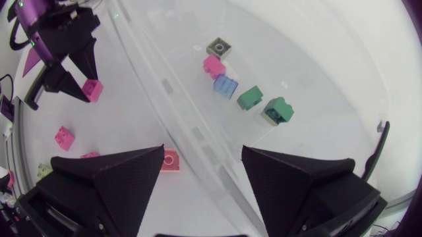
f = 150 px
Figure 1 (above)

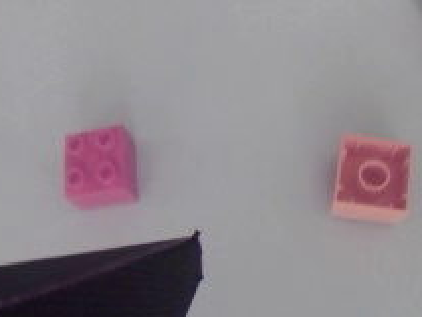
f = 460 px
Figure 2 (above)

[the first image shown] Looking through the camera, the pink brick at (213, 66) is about 295 millimeters away.
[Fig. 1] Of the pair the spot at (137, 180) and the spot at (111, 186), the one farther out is the spot at (137, 180).
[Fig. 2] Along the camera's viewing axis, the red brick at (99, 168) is 205 millimeters out.
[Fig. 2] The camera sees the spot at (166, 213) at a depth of 215 millimeters.
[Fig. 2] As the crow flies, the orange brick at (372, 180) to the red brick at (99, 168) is 120 millimeters.
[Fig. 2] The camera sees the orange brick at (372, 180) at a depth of 186 millimeters.
